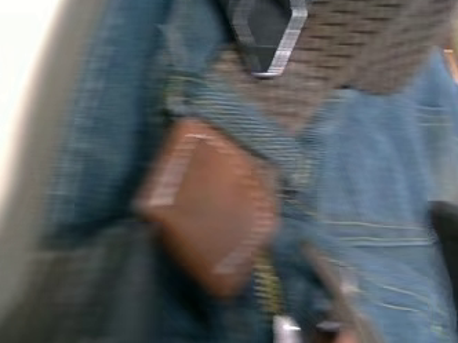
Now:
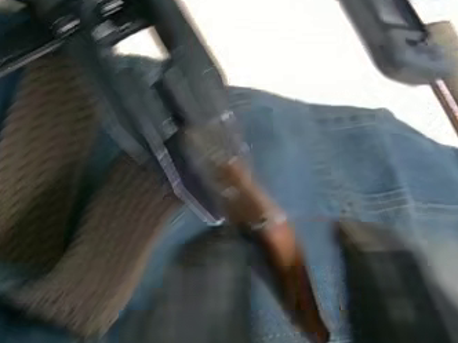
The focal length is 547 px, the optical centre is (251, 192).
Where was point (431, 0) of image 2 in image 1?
out of view
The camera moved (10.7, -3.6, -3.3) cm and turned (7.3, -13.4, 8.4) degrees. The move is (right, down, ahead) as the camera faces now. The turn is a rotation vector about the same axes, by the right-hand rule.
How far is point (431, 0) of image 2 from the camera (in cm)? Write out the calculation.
In image 1: out of view, so can't triangulate
Depth ≈ 73.7 cm
